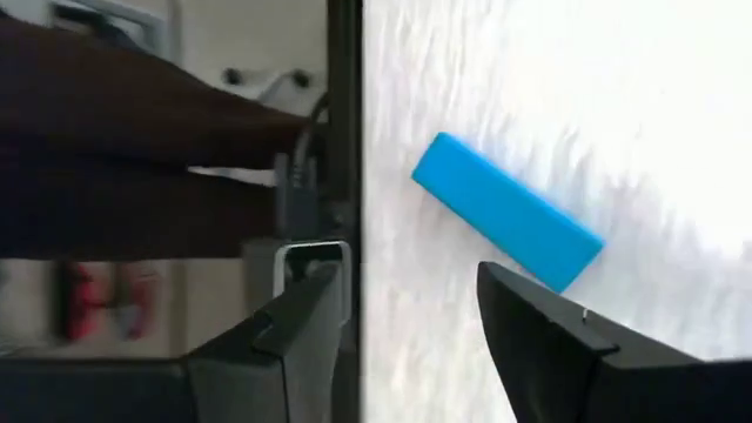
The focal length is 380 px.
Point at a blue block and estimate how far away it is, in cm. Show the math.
Pixel: (505, 227)
Edge pixels: (426, 151), (583, 268)
Span in the image = sqrt((583 - 426)**2 + (268 - 151)**2) = 196 px
True span ~ 7.5 cm
Distance = focal length * true span / span in the image = 380 * 7.5 / 196 = 14.5 cm
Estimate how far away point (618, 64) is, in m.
0.14
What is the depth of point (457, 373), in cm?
17.5
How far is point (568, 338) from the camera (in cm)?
6.5
